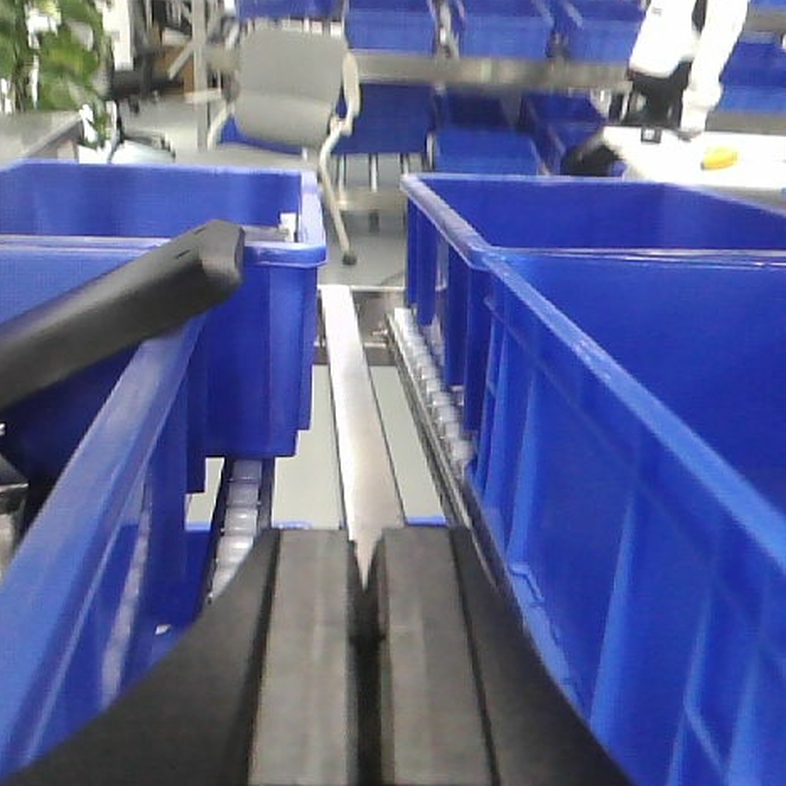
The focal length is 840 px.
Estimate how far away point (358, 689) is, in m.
0.086
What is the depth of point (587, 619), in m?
0.378
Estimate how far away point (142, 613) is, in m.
0.329
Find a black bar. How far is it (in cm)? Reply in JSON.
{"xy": [48, 331], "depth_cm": 41.1}
